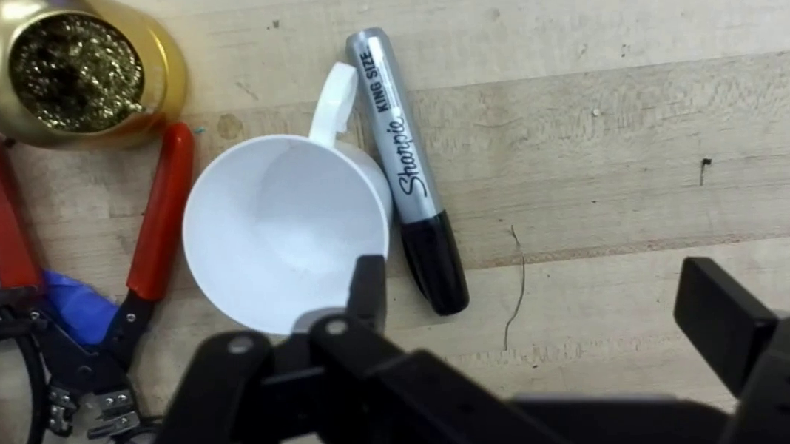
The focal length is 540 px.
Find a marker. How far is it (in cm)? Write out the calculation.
Position in the image: (408, 167)
Endpoints: (367, 28), (449, 314)
Size in the image = √((449 - 367)² + (314 - 28)²) = 298 px
Actual size ≈ 13.8 cm
Depth = focal length · actual size / size in the image = 540 · 13.8 / 298 = 25.0 cm
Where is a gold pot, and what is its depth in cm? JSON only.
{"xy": [162, 63], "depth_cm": 23.8}
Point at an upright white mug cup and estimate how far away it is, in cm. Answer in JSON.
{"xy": [279, 220], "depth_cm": 26.4}
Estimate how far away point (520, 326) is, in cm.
28.6
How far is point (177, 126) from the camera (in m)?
0.26
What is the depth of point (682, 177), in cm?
27.2
